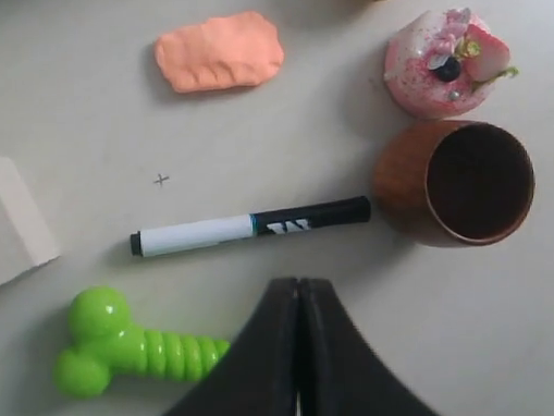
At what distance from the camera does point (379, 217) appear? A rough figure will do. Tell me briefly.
Looks like 35 cm.
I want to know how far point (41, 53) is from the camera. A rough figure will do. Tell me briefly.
31 cm, roughly.
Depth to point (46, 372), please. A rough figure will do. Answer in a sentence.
The depth is 31 cm.
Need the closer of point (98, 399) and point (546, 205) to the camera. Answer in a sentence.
The nearer one is point (98, 399).
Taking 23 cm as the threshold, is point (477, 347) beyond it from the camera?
Yes
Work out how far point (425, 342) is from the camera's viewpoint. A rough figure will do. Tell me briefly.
About 36 cm from the camera.
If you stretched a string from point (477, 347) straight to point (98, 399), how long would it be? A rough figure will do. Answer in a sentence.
It comes to 24 cm.
